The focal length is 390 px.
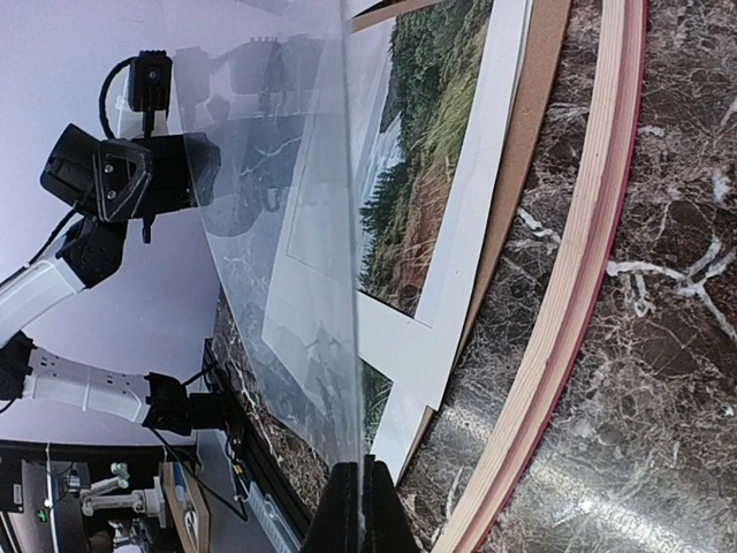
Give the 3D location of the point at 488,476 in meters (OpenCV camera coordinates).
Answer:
(0.073, 0.111, 0.194)

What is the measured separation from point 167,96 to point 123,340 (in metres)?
0.59

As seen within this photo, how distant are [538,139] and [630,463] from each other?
0.611 ft

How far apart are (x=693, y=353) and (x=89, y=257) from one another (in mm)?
493

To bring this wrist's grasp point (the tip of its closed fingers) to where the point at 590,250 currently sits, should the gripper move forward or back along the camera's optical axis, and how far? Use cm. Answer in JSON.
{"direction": "forward", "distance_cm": 7.5}

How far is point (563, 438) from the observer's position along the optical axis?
0.590 feet

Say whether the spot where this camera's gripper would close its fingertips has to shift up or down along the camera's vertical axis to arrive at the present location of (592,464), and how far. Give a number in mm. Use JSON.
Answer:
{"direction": "down", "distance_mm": 44}

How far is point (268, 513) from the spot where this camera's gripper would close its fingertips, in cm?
47.1

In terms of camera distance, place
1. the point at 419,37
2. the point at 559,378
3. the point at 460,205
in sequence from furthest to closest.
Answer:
the point at 419,37
the point at 460,205
the point at 559,378

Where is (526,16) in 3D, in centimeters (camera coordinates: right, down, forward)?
(11.4, -17.7, 21.1)

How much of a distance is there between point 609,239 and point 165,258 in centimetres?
73.4

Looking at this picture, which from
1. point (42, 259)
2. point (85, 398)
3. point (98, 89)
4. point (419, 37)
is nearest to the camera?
point (419, 37)

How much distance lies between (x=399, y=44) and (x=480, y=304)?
0.26m

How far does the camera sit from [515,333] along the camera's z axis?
0.22 metres

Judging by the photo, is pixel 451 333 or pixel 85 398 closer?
pixel 451 333

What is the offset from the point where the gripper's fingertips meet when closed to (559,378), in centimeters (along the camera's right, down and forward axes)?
(10.2, 0.0, 8.6)

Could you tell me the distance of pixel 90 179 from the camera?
12.07 inches

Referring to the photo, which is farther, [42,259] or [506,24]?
[42,259]

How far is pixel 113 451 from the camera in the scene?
2.327ft

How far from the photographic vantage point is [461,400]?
243 millimetres

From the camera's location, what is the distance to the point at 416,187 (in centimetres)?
29.3

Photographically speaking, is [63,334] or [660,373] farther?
[63,334]

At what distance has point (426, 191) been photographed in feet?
0.93

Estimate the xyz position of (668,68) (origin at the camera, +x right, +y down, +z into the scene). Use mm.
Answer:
(160, -108, 140)

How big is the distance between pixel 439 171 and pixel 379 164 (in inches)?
3.03

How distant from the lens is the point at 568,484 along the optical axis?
0.17m

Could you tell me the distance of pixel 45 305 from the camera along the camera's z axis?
35.9cm
